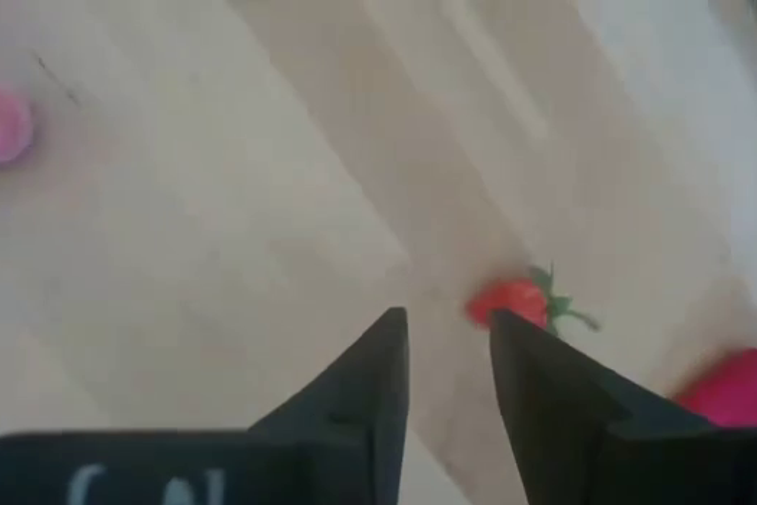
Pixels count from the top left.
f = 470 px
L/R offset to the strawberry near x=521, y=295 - 0.037 m right
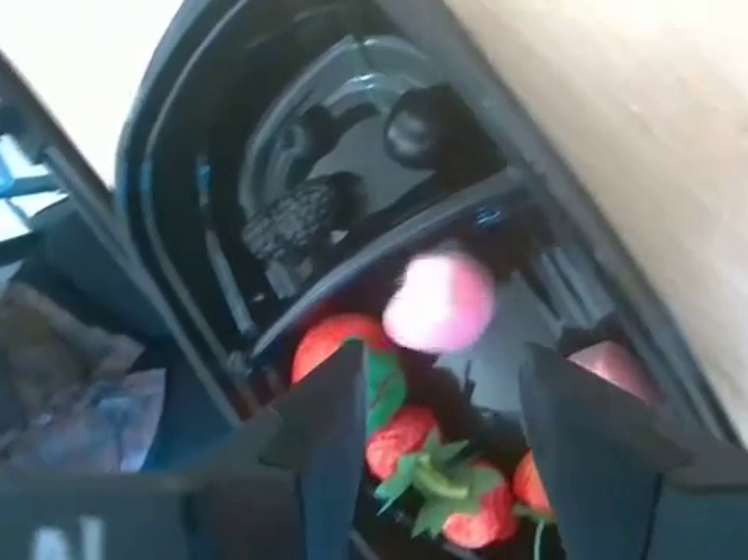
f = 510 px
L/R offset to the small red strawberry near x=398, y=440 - 0.013 m left
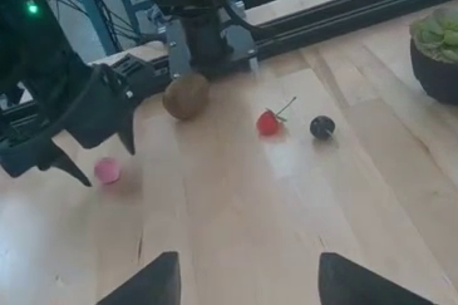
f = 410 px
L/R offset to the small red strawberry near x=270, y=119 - 0.055 m right
